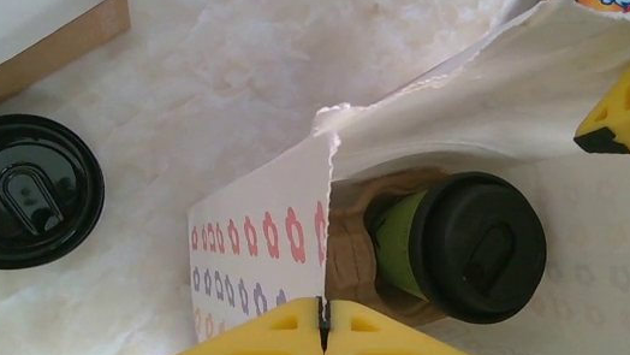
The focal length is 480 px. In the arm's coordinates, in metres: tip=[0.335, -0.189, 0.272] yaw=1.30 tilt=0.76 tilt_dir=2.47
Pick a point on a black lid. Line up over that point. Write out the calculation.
Black lid: at (23, 179)
Spot straight below the gripper: (197, 281)
Gap right in the image ≈ -0.111 m
Gap up in the image ≈ 0.062 m
Image right, in the arm's axes = (cos(yaw), sin(yaw)) = (cos(1.30), sin(1.30)) = (0.267, 0.964)
Image up, in the arm's axes = (-sin(yaw), cos(yaw)) = (-0.964, 0.267)
Move = gap right · image right + gap up · image up = -0.111 · (0.267, 0.964) + 0.062 · (-0.964, 0.267) = (-0.089, -0.090) m
New position = tip + move = (0.335, -0.189) + (-0.089, -0.090) = (0.246, -0.279) m
Length of the move = √((-0.089)² + (-0.090)²) = 0.127 m
Lined up before moving (within 0.02 m)? 0.127 ≥ 0.02, so no
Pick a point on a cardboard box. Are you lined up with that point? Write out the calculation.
Cardboard box: at (103, 22)
Spot straight below the gripper: (197, 281)
Gap right in the image ≈ -0.074 m
Gap up in the image ≈ 0.165 m
Image right, in the arm's axes = (cos(yaw), sin(yaw)) = (cos(1.30), sin(1.30)) = (0.267, 0.964)
Image up, in the arm's axes = (-sin(yaw), cos(yaw)) = (-0.964, 0.267)
Move = gap right · image right + gap up · image up = -0.074 · (0.267, 0.964) + 0.165 · (-0.964, 0.267) = (-0.179, -0.027) m
New position = tip + move = (0.335, -0.189) + (-0.179, -0.027) = (0.156, -0.216) m
Length of the move = √((-0.179)² + (-0.027)²) = 0.181 m
Lined up (within 0.02 m)? 0.181 ≥ 0.02, so no
